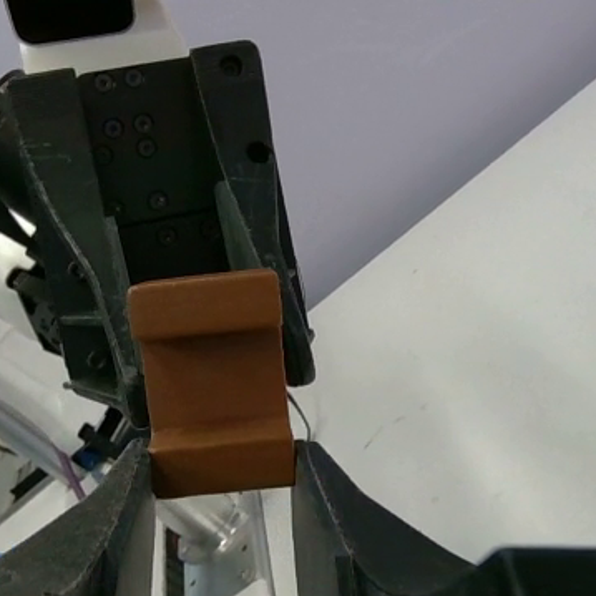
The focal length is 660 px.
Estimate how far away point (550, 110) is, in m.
0.732
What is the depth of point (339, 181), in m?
0.763
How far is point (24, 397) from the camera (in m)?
0.509
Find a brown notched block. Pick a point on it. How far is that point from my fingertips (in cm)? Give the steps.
Where the fingertips would meet: at (231, 437), depth ≈ 14.9 cm
Brown notched block: at (208, 332), depth ≈ 12.7 cm
Forward = object depth - fingertip depth = 12.7 - 14.9 = -2.2 cm
Right of the fingertips ≈ -0.4 cm
Down from the fingertips ≈ -2.3 cm
Distance = √(forward² + right² + down²) = √((-2.2)² + (-0.4)² + (-2.3)²) = 3.2 cm
